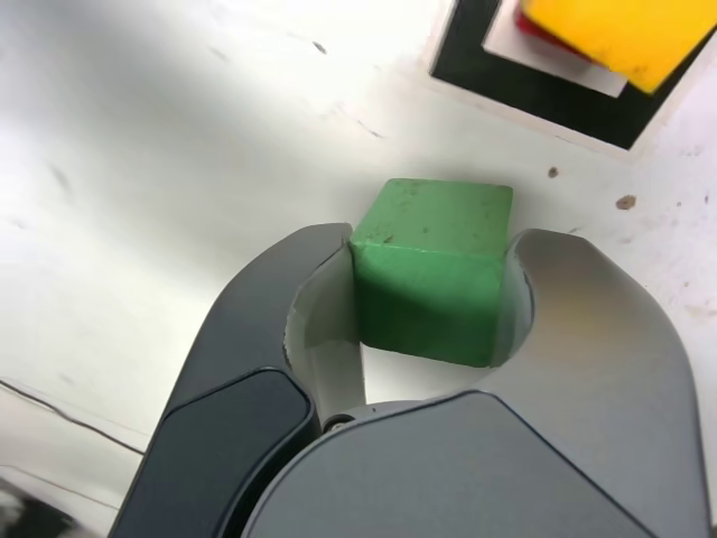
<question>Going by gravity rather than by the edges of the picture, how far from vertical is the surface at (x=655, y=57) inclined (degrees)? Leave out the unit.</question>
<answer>87</answer>
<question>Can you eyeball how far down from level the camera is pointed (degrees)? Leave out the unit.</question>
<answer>52</answer>
